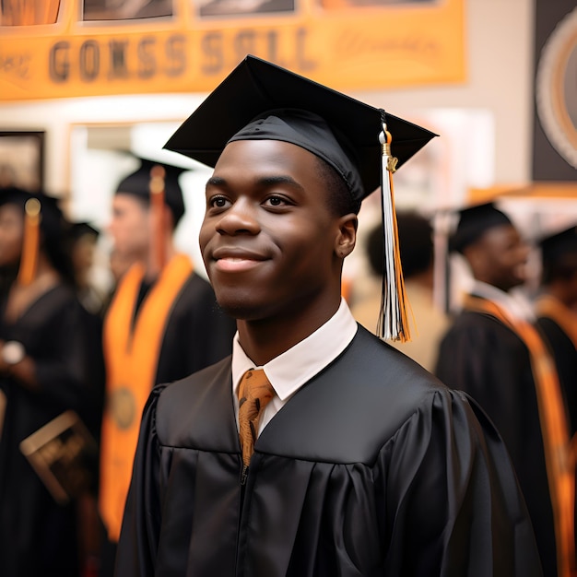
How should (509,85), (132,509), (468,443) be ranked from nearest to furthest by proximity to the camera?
1. (468,443)
2. (132,509)
3. (509,85)

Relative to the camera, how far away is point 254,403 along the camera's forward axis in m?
1.43

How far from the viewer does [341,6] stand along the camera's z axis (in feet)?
9.89

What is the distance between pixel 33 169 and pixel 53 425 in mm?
1159

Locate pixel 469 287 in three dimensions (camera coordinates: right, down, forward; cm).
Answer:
(79, -1, 318)

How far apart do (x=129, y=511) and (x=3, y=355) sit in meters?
1.91

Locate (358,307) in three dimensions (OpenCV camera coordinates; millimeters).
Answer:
(300, 82, 3145)

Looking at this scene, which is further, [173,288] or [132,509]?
[173,288]

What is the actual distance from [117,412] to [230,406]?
188cm

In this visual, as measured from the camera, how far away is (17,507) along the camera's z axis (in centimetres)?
324

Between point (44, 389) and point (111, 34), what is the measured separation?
5.15 ft

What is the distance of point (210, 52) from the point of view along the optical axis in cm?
308

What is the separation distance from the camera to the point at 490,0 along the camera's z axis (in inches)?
119

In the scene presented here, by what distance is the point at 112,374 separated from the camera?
10.7ft

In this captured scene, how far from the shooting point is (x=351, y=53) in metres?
3.02

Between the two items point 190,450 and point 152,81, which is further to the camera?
point 152,81

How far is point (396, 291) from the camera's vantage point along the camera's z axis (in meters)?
1.46

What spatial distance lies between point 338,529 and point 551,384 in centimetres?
213

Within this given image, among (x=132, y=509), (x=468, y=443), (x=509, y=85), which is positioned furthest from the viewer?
(x=509, y=85)

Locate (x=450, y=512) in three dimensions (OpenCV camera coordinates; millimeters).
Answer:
(276, 383, 1245)

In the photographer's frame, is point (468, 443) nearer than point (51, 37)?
Yes

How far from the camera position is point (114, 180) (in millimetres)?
3258

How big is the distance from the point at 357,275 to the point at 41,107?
5.10ft
